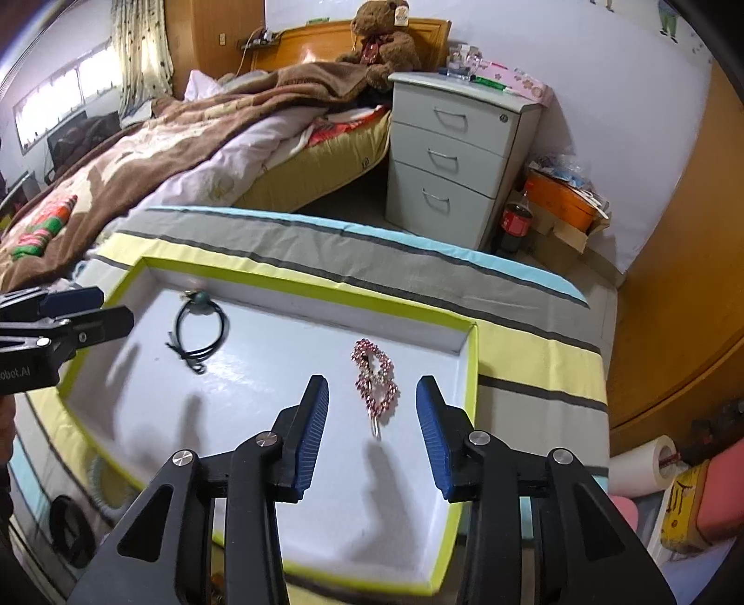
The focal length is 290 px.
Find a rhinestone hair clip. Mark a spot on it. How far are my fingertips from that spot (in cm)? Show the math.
Where the fingertips would meet: at (372, 391), depth: about 12.9 cm
Rhinestone hair clip: at (375, 377), depth: about 17.0 cm
Forward = object depth - fingertip depth = 17.0 - 12.9 = 4.1 cm
Right of the fingertips: about 0.2 cm
Down from the fingertips: about 0.3 cm
Total distance = sqrt(forward^2 + right^2 + down^2) = sqrt(4.1^2 + 0.2^2 + 0.3^2) = 4.1 cm
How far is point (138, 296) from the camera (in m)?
0.195
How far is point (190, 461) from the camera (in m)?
0.062
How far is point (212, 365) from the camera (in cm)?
17.1
